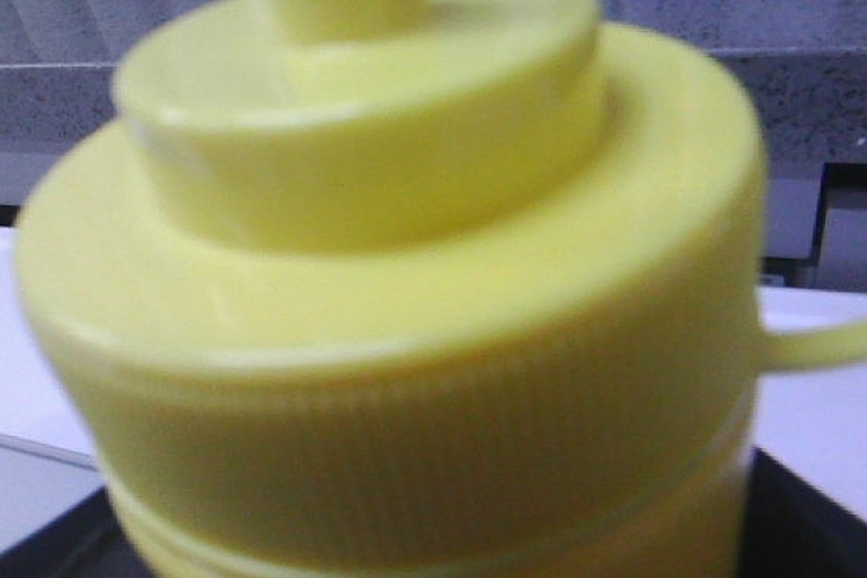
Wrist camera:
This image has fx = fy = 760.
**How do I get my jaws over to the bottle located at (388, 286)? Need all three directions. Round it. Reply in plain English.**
About 0.01 meters to the left, 0.05 meters up and 0.05 meters back.

